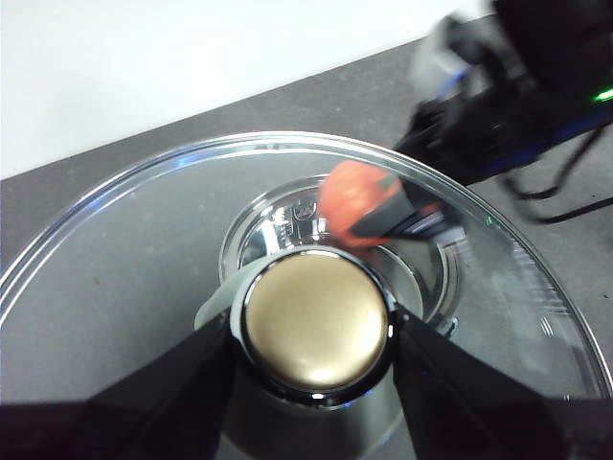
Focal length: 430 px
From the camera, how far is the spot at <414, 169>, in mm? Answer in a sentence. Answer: From where the picture was taken, the spot at <414, 169> is about 223 mm away.
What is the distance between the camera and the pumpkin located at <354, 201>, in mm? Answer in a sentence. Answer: The pumpkin located at <354, 201> lies at roughly 235 mm from the camera.
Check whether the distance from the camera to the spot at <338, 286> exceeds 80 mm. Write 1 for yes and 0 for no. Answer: 1
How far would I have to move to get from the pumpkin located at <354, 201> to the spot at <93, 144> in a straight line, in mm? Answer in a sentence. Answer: The vector from the pumpkin located at <354, 201> to the spot at <93, 144> has a length of 687 mm.
